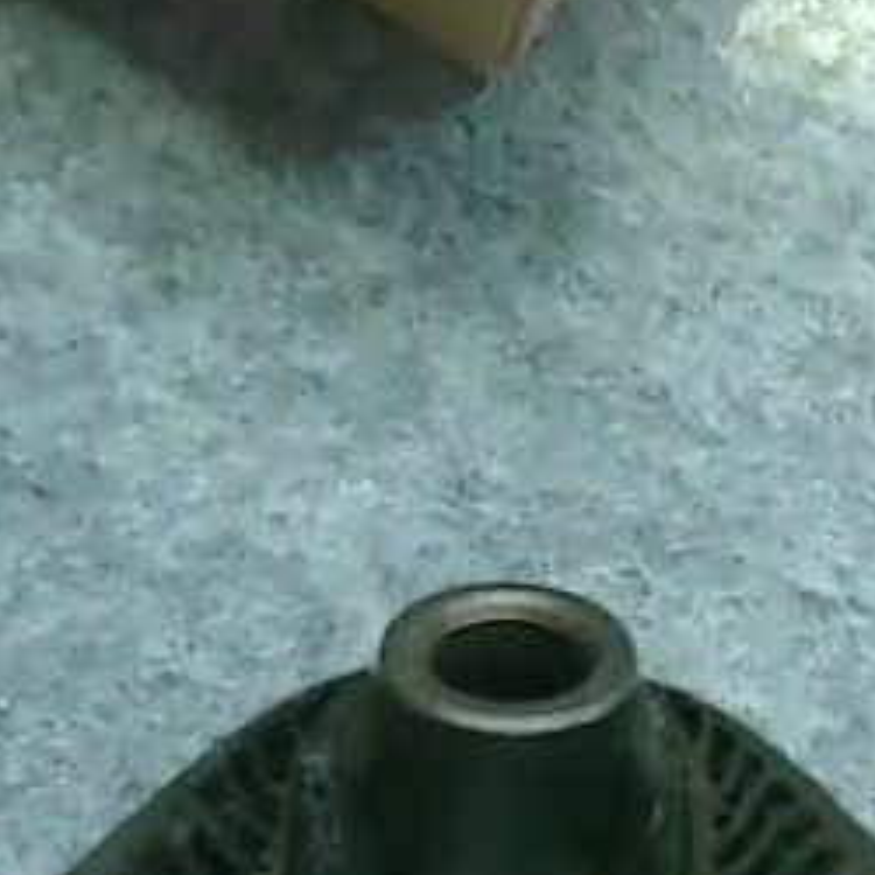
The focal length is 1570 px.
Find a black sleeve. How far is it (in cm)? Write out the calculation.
Location: (491, 848)
Endpoints: (327, 838), (680, 838)
Apparent size = 680 − 327 = 353 px
True size ≈ 2.4 cm
Distance = focal length × true size / apparent size = 1570 × 2.4 / 353 = 10.7 cm
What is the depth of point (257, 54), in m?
0.190
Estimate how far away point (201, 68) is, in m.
0.189
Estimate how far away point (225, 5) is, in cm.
18.9
